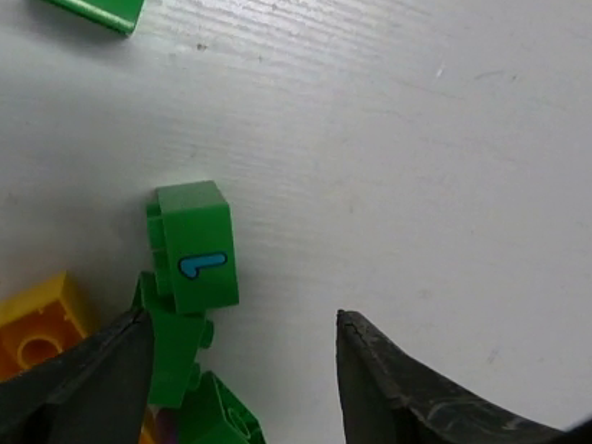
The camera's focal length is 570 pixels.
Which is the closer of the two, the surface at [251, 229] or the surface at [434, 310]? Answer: the surface at [251, 229]
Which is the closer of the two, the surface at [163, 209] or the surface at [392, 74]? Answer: the surface at [163, 209]
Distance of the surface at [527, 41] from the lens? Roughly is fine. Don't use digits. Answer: twenty-one centimetres
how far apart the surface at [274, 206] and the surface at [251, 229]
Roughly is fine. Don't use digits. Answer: one centimetre
